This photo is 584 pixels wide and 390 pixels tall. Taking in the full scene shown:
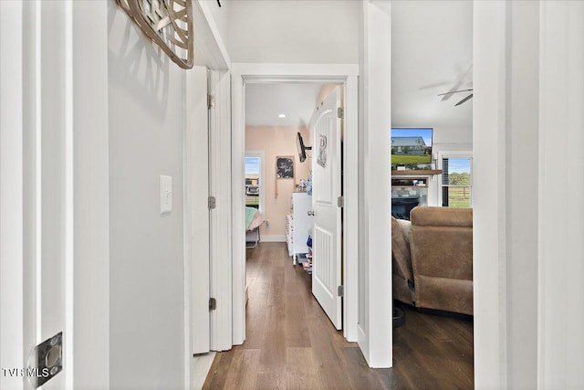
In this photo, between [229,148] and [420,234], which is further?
[420,234]

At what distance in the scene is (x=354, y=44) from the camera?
6.93 ft

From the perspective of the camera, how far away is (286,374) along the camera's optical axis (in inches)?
67.1

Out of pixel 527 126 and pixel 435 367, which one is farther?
pixel 435 367

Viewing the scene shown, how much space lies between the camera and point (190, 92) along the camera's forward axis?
1.86 metres

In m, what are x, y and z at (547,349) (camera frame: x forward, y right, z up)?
(0.65, 0.57, -0.35)

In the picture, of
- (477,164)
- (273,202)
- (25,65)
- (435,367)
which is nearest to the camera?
(25,65)

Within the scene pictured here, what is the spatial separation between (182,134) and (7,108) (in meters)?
0.83

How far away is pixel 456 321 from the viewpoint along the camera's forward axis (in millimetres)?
2420

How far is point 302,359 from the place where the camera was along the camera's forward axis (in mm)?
1856

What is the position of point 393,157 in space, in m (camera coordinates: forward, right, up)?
(5.56, 1.96, 0.72)

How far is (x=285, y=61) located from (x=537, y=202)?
6.07ft

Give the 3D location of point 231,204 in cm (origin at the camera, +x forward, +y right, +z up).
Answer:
(202, -43, -6)

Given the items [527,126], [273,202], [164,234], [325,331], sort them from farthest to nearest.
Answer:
[273,202], [325,331], [164,234], [527,126]

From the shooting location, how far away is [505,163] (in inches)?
28.1

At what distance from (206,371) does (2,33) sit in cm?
191

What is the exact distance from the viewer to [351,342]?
2072 mm

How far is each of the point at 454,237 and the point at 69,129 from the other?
2.61 m

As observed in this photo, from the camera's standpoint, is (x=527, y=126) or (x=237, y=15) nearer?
(x=527, y=126)

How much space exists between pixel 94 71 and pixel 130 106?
342 millimetres

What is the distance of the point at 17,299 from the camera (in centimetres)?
31

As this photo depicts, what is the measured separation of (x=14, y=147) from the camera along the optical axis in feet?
1.04

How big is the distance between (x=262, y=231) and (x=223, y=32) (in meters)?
4.80
